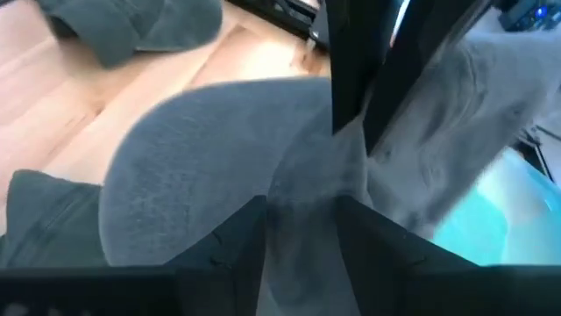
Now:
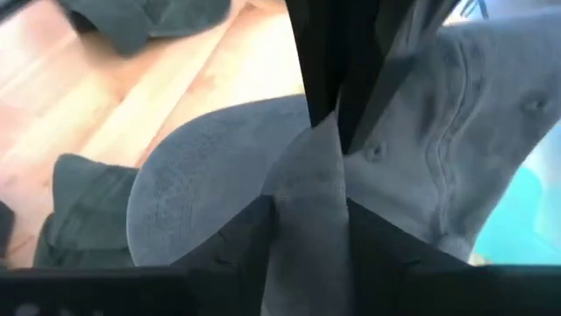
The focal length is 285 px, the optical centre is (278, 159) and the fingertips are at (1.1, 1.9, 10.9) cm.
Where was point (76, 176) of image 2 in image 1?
[37, 195]
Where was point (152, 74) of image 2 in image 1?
[135, 88]
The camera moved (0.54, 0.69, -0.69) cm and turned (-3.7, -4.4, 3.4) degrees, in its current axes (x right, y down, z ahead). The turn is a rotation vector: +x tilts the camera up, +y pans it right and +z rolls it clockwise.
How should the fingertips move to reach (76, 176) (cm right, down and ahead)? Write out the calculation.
In image 1: (37, 195)
Lens distortion: small
With the camera's turn undone = (37, 195) rotated by (3.7, 4.4, -3.4) degrees = (76, 188)
Parallax in y = 188 - 176 = 12 px
Pixels from centre = 188 - 159 = 29 px
Depth = (focal length * move down - pixels from centre * move ahead) / parallax = (285 * 0.69 - 29 * (-0.69)) / 12 = (196.65 - (-20.01)) / 12 = 216.66 / 12 = 18.1 cm
Right of the camera ≈ -13.0 cm
Down from the camera ≈ 1.1 cm
From the fingertips = (right, down, depth) - fingertips = (-13.0, 1.1, 18.1) - (1.1, 1.9, 10.9) = (-14.1, -0.8, 7.2) cm
Is that point where the fingertips would close? no
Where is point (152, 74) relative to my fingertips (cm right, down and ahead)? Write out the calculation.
In image 1: (135, 88)
Lens distortion: small
With the camera's turn undone = (135, 88) rotated by (3.7, 4.4, -3.4) degrees = (155, 79)
Parallax in y = 79 - 74 = 5 px, too small to triangulate
Depth by eye ≈ 29.6 cm
Right of the camera = (x - centre x) * depth / focal length = (152 - 278) * 29.6 / 285 = -13.1 cm
Down from the camera = (y - centre y) * depth / focal length = (74 - 159) * 29.6 / 285 = -8.8 cm
From the fingertips = (right, down, depth) - fingertips = (-13.1, -8.8, 29.6) - (1.1, 1.9, 10.9) = (-14.2, -10.7, 18.7) cm
Is that point where the fingertips would close? no
